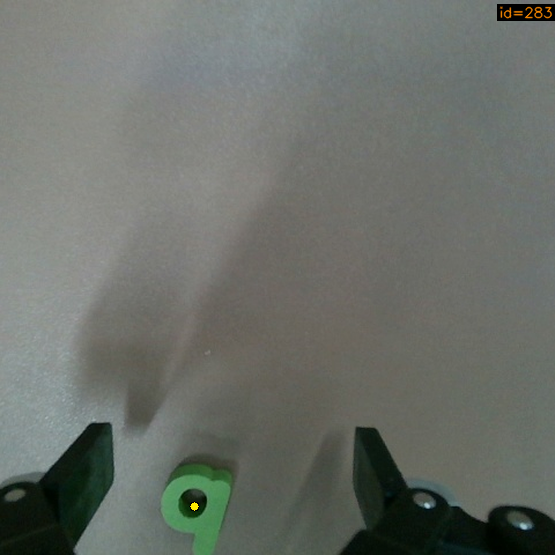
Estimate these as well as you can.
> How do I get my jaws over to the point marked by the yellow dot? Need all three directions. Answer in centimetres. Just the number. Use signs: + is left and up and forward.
1.5, -2.4, 0.5
